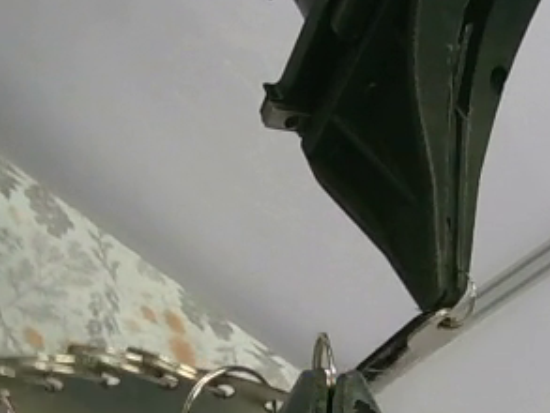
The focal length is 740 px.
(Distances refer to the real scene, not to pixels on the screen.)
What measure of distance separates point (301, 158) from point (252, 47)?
143 millimetres

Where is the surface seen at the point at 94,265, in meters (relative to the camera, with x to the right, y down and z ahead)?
(-0.180, 0.061, 0.756)

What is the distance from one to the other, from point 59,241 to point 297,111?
507 millimetres

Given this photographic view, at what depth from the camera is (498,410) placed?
35.18 inches

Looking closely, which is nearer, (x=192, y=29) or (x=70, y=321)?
(x=70, y=321)

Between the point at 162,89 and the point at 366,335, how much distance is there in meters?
0.45

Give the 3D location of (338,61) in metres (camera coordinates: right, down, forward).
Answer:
(0.024, -0.052, 0.271)

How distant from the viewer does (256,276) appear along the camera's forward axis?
3.137 feet

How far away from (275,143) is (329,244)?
0.530ft

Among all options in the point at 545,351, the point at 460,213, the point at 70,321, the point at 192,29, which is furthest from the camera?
the point at 545,351

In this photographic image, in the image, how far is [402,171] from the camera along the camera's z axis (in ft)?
0.84

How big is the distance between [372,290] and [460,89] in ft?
2.47

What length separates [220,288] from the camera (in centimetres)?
96.0

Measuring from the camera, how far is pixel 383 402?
1044 millimetres

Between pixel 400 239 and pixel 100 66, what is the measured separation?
59.9cm

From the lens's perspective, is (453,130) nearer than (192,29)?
Yes

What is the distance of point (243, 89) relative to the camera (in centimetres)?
81.7

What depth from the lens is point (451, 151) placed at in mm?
250

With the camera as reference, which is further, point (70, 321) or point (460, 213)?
point (70, 321)

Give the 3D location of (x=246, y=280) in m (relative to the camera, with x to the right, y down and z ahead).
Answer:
(-0.035, 0.098, 0.959)

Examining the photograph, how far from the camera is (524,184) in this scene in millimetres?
918

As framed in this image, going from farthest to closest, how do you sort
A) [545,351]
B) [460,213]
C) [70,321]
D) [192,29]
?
1. [545,351]
2. [192,29]
3. [70,321]
4. [460,213]

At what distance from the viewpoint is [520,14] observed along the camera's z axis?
254mm
